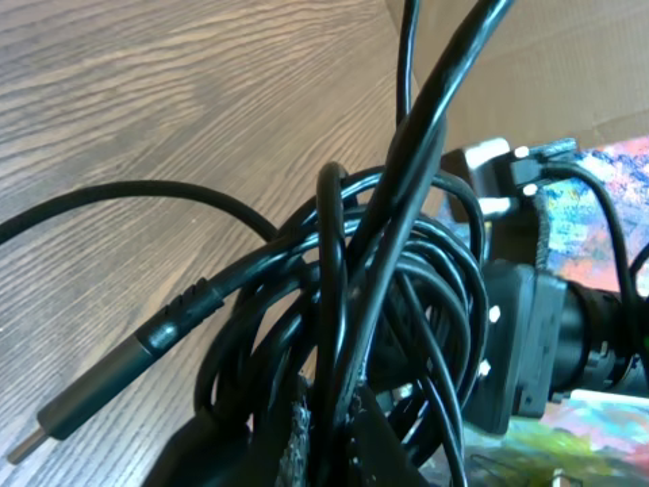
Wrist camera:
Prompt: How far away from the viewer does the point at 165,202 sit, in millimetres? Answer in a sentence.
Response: Seen from the camera, the point at 165,202 lies at a depth of 355 mm.

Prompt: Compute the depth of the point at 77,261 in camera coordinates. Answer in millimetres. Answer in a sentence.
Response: The distance between the lens and the point at 77,261 is 294 mm.

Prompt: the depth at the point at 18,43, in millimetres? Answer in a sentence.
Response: As far as I can tell, the point at 18,43 is 286 mm from the camera.

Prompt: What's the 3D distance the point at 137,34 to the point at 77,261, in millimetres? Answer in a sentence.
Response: The segment joining the point at 137,34 and the point at 77,261 has a length of 194 mm.

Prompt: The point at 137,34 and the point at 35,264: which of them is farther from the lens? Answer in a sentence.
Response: Of the point at 137,34 and the point at 35,264, the one sitting further away is the point at 137,34.

